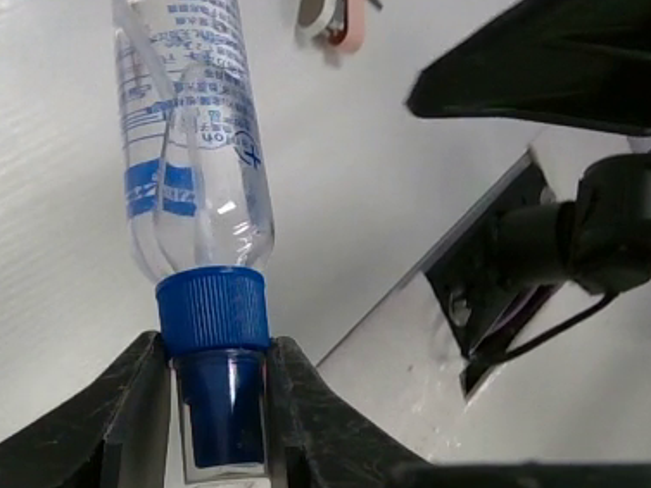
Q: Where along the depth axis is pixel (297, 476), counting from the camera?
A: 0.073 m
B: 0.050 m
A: A
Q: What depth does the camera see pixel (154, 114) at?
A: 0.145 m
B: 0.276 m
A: A
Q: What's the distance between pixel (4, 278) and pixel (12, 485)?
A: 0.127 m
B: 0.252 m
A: B
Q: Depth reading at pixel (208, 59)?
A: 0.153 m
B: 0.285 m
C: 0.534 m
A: A
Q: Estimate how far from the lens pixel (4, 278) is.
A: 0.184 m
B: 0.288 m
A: B
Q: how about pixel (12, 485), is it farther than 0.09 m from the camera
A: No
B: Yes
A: A
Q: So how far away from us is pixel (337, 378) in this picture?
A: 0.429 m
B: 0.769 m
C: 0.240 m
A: A
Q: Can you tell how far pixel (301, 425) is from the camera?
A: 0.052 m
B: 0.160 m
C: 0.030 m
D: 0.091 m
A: D
